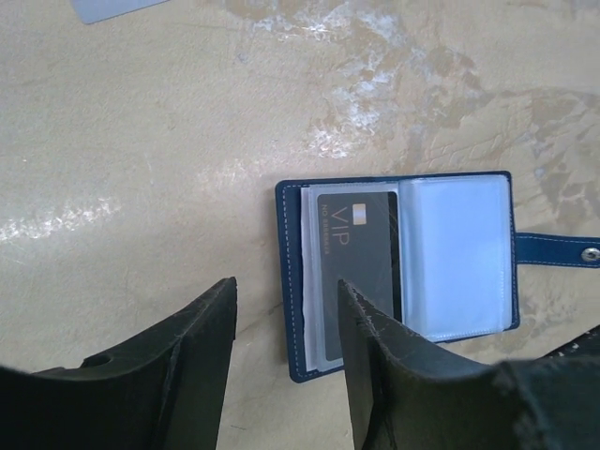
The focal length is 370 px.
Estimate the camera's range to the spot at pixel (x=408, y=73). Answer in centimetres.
~21.8 cm

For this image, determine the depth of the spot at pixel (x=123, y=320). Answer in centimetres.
~17.8 cm

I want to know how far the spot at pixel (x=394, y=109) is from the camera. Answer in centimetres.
~21.6 cm

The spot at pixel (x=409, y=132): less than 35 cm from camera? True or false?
true

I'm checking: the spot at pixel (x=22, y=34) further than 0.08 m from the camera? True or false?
true

